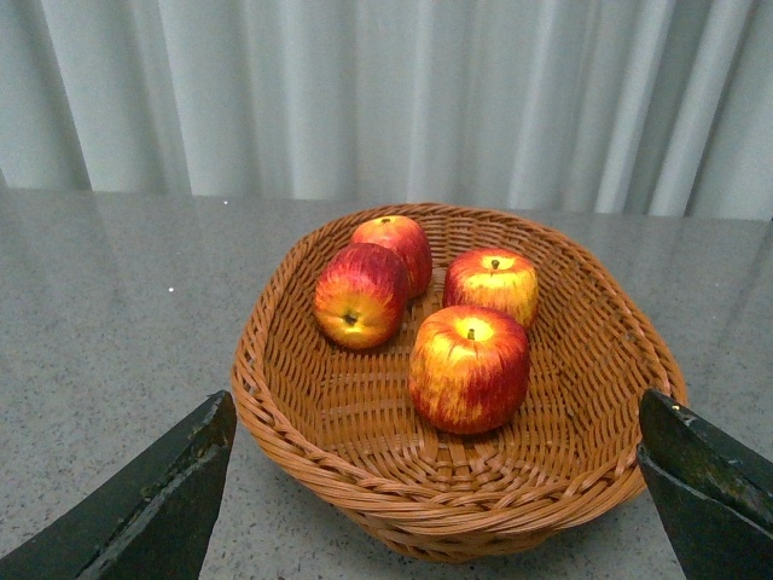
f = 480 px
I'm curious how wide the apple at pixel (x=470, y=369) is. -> Approx. 6.4 cm.
